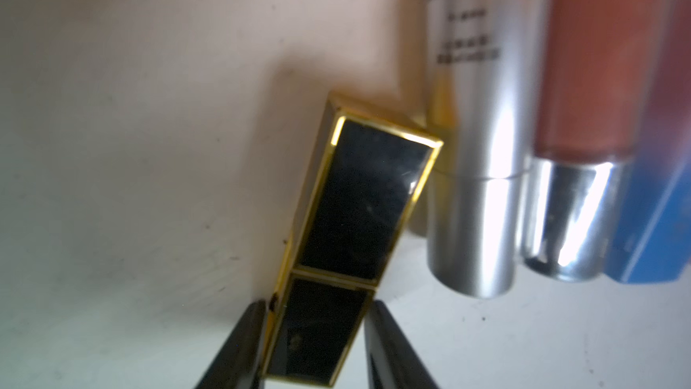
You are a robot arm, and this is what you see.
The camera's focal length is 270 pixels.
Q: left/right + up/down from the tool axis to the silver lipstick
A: Right by 3.1 cm and up by 8.5 cm
